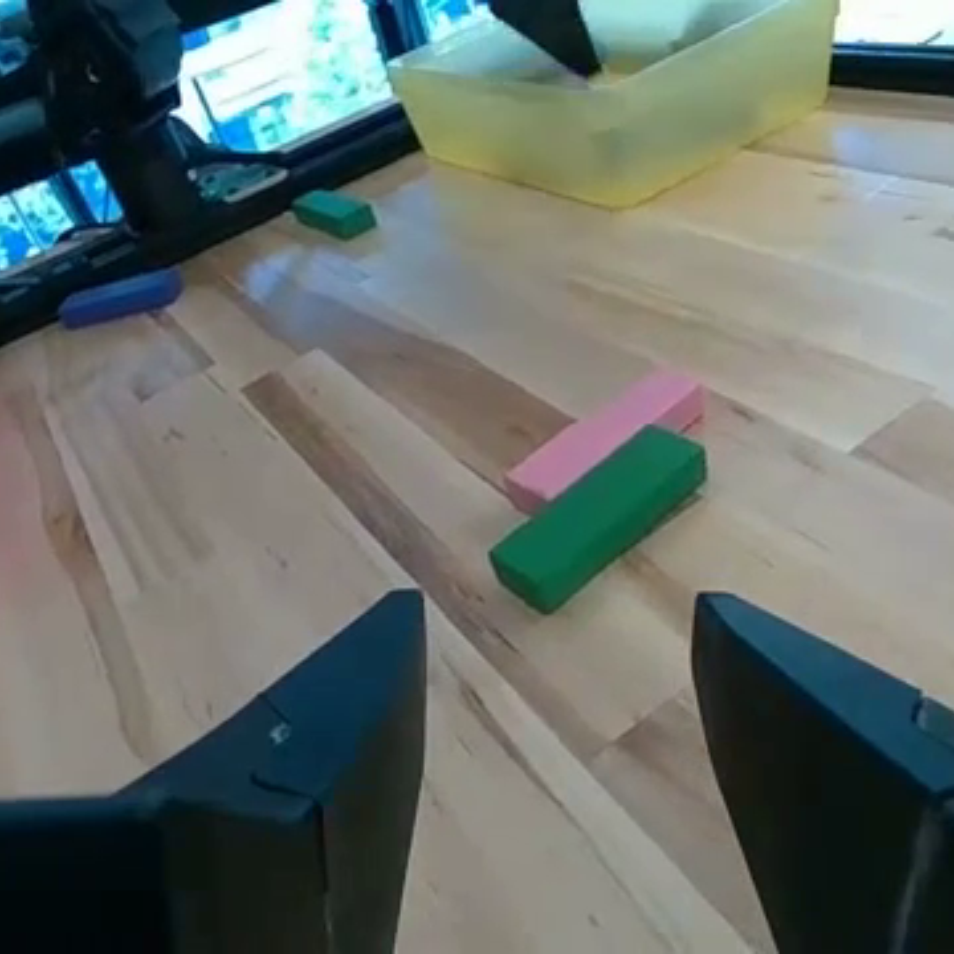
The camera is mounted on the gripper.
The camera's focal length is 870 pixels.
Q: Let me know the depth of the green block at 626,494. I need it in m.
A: 0.266
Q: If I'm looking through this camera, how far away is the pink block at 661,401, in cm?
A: 30.0
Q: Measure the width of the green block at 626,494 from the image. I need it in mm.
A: 26
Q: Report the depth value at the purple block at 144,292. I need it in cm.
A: 53.3
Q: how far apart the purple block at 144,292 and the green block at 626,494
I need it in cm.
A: 39.1
